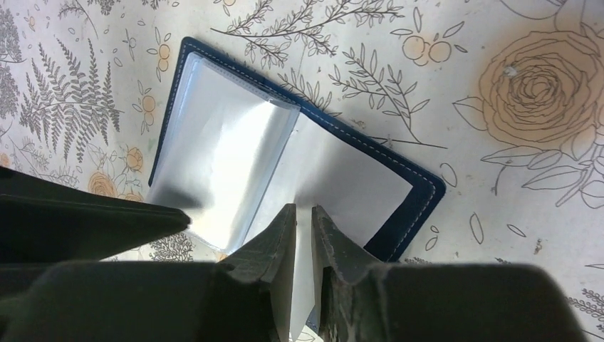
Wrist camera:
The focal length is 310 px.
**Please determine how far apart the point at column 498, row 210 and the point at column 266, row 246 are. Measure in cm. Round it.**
9 centimetres.

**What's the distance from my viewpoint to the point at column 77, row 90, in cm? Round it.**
24 centimetres.

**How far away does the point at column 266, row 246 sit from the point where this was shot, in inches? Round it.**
4 inches.

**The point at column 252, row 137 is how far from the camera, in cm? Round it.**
15 centimetres.

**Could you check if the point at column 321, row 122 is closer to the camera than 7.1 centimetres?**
No.

